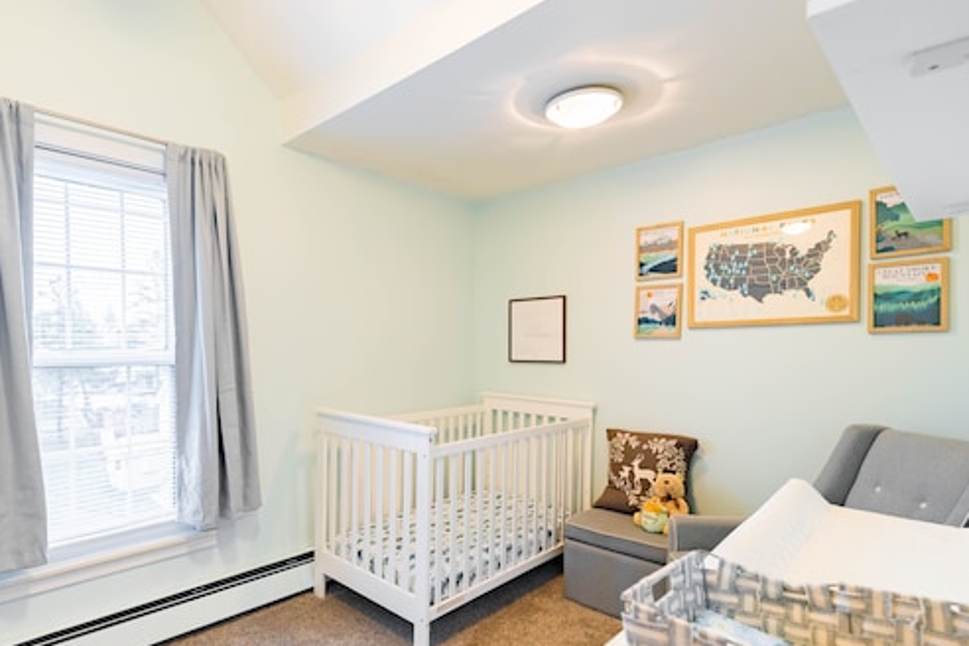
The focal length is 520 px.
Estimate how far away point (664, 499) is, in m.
2.443
